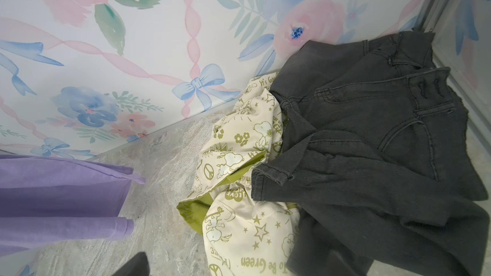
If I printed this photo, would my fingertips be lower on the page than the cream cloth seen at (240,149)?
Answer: yes
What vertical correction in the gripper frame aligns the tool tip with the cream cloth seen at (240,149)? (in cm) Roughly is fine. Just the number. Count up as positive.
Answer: -6
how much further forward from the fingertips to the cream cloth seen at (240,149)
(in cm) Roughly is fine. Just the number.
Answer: 24
